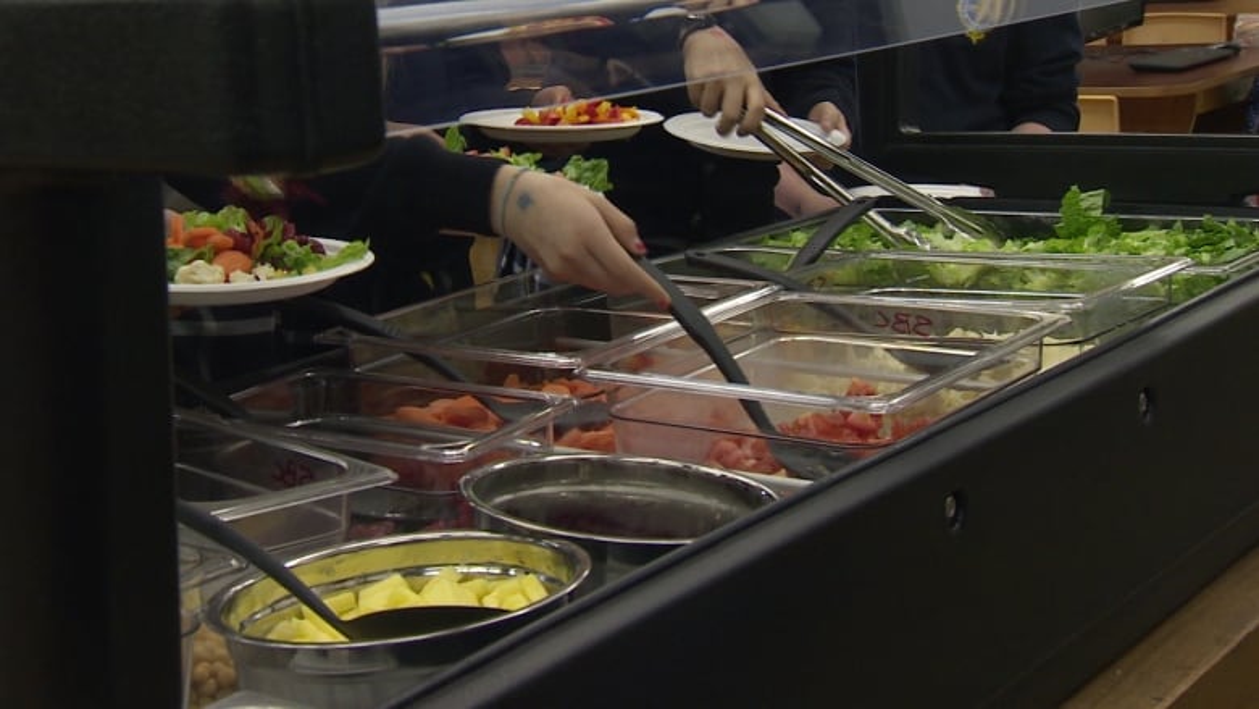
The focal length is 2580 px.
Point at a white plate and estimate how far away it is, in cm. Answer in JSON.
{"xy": [268, 286], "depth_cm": 195.6}
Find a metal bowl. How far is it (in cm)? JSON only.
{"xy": [609, 503], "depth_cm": 156.8}
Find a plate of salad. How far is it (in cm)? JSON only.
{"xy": [250, 259], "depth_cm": 209.6}
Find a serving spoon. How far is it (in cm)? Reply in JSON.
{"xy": [317, 606], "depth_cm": 137.1}
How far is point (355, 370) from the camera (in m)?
1.80
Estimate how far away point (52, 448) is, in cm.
113.1
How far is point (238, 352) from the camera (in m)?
2.24
